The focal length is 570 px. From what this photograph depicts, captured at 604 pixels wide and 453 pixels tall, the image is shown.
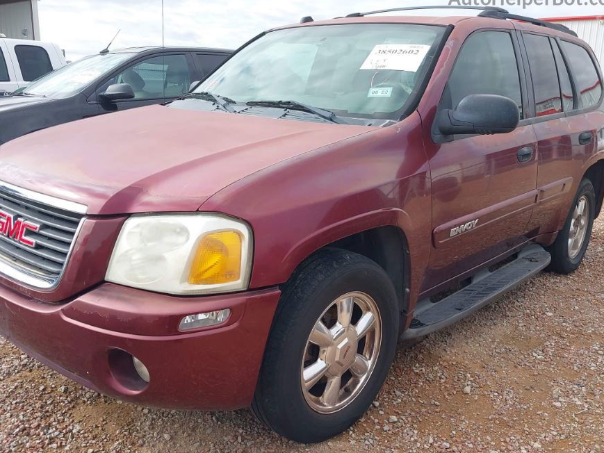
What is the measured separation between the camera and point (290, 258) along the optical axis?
1.99 m

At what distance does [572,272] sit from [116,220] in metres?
3.97

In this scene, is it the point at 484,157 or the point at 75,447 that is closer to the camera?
the point at 75,447

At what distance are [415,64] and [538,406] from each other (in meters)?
1.77

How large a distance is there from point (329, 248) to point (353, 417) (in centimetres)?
75

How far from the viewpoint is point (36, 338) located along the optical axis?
2.01m

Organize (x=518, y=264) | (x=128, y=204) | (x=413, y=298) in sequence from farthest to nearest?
(x=518, y=264) → (x=413, y=298) → (x=128, y=204)

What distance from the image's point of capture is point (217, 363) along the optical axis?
1.91 m

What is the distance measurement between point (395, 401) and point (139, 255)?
4.93 feet

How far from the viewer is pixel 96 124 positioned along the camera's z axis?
9.37ft

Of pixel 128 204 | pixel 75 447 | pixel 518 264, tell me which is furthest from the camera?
pixel 518 264

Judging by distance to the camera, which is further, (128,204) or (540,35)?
(540,35)

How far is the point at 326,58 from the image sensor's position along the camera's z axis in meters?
3.12

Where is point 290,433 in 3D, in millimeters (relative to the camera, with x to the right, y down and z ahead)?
(-44, 806, 2204)

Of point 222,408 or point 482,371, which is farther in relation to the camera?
point 482,371

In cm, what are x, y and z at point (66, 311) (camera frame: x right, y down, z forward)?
(-79, 29, 189)

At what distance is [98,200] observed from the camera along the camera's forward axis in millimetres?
1920

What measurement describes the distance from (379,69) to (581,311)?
2.29 metres

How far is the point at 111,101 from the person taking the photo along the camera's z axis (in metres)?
5.24

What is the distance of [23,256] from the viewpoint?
2.10 metres

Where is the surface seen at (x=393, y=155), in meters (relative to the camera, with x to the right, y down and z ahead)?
(0.39, -0.30, 2.44)

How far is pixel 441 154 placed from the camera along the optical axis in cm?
268

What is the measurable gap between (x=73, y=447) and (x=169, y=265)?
101cm
